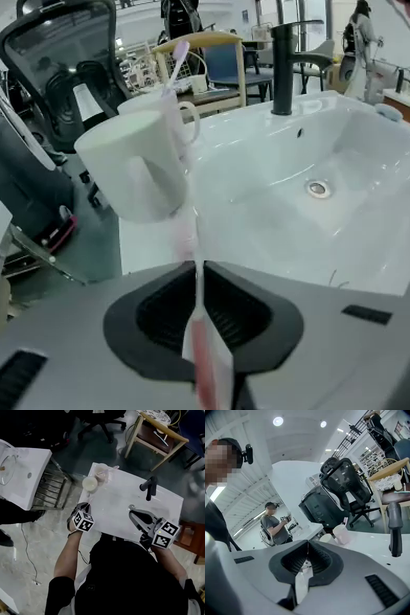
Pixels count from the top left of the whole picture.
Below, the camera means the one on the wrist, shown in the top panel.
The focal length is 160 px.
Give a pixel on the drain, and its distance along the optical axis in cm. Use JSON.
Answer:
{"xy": [317, 188], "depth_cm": 31.7}

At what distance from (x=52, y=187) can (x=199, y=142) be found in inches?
40.65

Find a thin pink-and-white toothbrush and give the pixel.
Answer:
(200,287)

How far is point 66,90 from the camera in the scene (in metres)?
0.428

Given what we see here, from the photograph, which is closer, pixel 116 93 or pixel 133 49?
pixel 116 93

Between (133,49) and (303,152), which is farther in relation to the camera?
(133,49)

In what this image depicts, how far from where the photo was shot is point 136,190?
0.117 metres

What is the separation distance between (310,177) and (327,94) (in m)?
0.312

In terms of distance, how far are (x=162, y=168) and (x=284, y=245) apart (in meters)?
0.242

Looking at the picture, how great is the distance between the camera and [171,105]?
175mm

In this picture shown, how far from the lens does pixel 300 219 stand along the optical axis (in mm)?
285

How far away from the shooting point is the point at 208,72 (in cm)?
97.0

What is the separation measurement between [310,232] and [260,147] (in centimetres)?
18.2

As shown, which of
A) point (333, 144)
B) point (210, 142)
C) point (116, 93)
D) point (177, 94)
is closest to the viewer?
point (210, 142)

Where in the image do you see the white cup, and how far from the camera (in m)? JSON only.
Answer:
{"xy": [134, 165], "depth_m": 0.103}

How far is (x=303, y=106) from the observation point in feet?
1.006

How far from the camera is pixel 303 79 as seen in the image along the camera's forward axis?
1230mm

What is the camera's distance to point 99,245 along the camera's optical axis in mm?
710

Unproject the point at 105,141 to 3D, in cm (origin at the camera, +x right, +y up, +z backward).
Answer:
(-6.7, 4.1, -9.0)

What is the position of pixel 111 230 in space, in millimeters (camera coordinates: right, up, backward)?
(-489, -146, -761)
